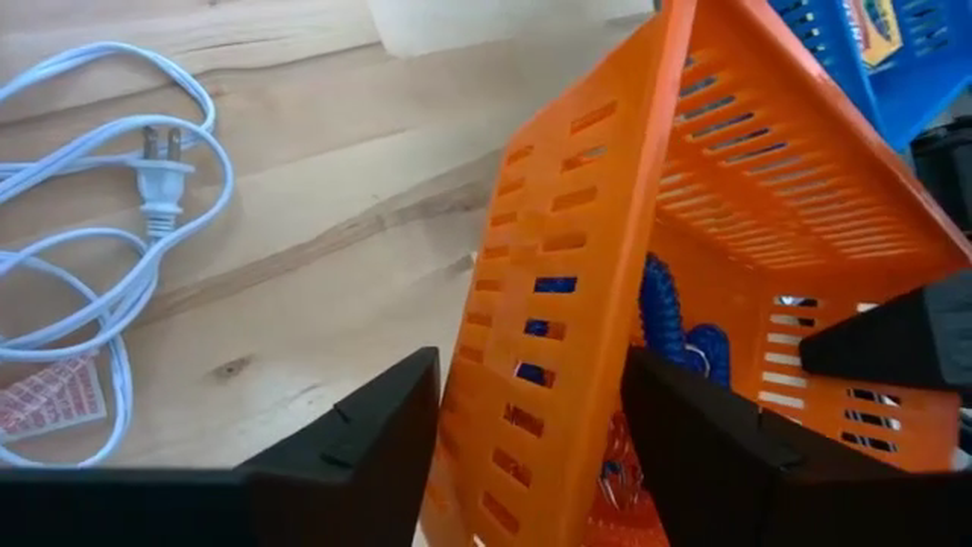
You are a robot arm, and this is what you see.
The blue basket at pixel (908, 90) is located 31.5 cm from the end effector's fingertips.
The distance from the camera to the yellow-green crayon box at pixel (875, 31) is 27.1 cm.
The up/down offset of the yellow-green crayon box from the tool axis, in the tool frame, is 9.2 cm up.
Relative to the end effector, the yellow-green crayon box falls on the right.
